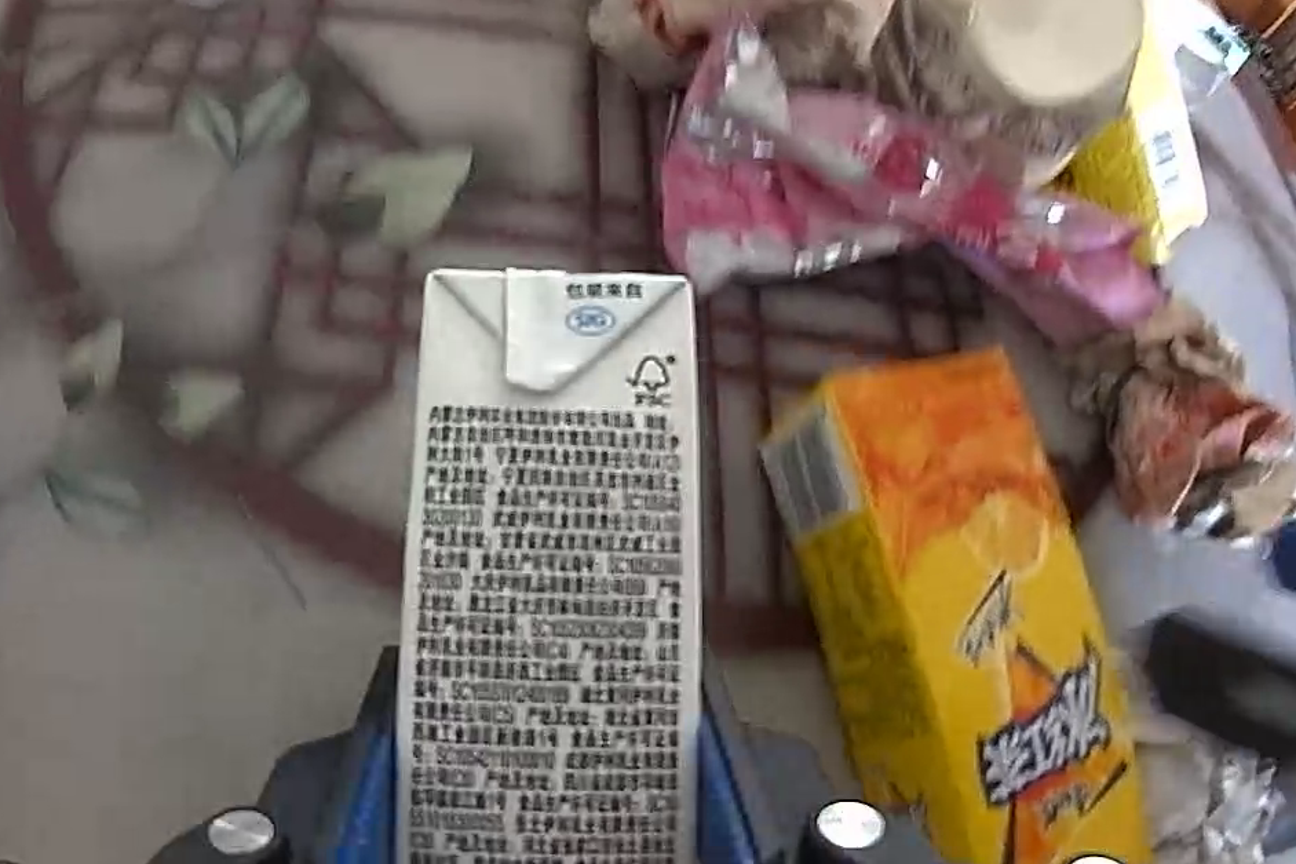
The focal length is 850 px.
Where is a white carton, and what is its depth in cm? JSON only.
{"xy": [550, 666], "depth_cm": 10.1}
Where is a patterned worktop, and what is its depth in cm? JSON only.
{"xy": [171, 554], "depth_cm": 16.6}
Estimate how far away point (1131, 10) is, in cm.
13.0
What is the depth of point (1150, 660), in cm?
10.6
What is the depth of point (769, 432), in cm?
20.3
